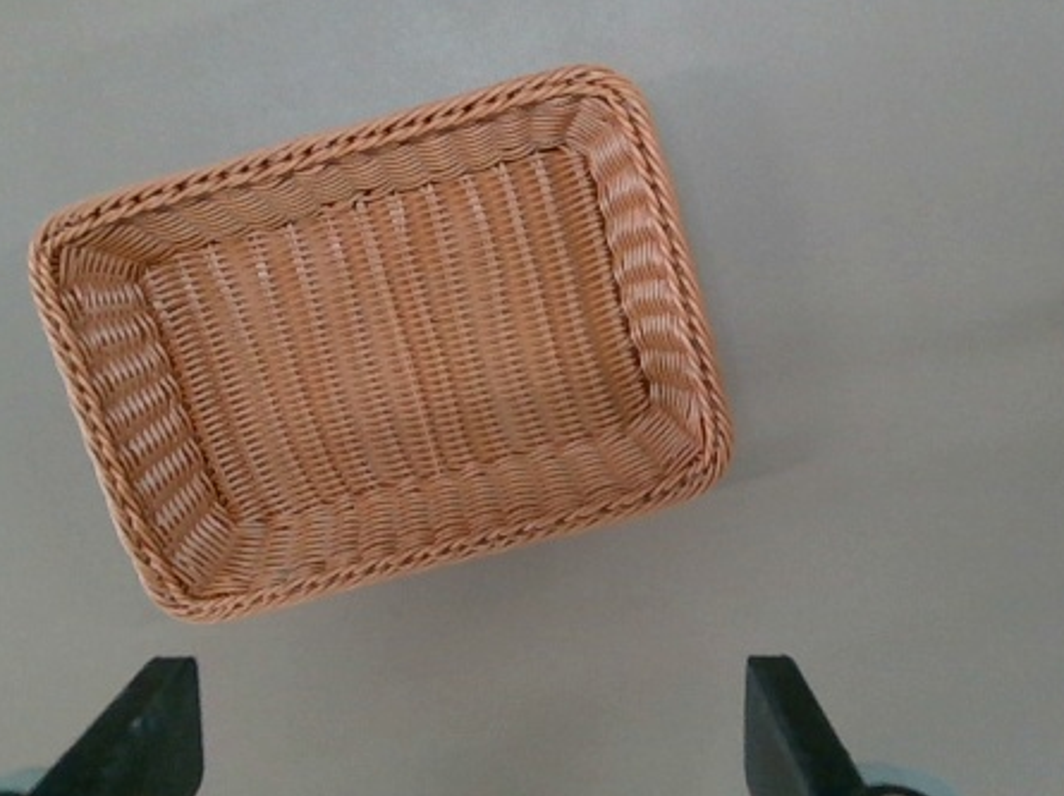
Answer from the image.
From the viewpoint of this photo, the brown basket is 48 centimeters away.
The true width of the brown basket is 24 centimeters.
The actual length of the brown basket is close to 34 centimeters.
